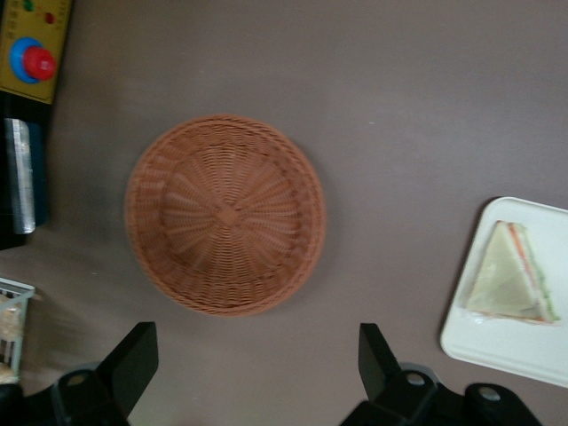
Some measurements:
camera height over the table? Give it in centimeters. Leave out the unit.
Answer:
53.3
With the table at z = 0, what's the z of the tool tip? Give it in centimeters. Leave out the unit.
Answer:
38.0
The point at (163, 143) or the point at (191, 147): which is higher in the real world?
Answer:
point at (163, 143)
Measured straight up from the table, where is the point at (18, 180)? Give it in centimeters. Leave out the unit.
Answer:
11.3
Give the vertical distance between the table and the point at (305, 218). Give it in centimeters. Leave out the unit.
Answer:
2.6
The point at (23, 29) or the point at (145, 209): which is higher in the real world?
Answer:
point at (23, 29)
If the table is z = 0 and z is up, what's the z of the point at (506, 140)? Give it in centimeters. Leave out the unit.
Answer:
0.0
